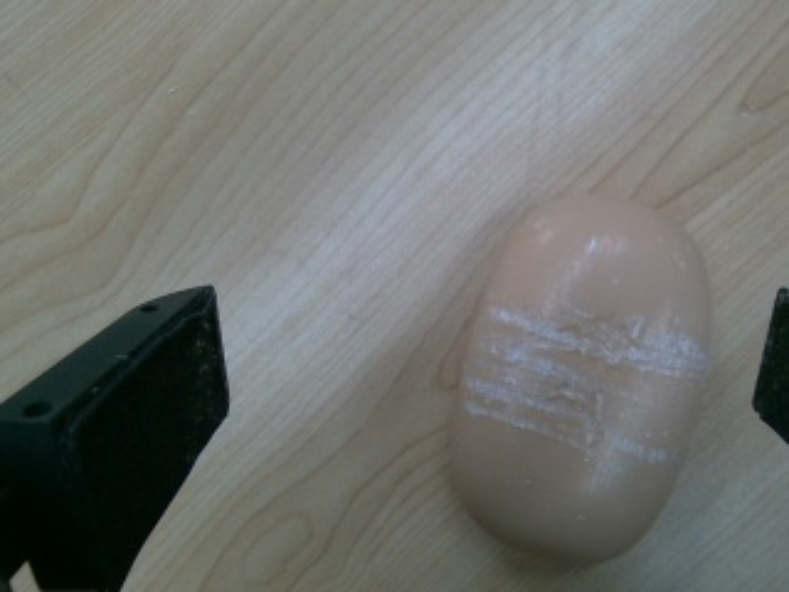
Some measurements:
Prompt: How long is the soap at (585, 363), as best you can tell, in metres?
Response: 0.09 metres

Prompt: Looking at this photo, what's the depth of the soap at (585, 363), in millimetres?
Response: 127 millimetres

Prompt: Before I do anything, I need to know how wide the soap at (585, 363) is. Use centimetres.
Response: 6 centimetres

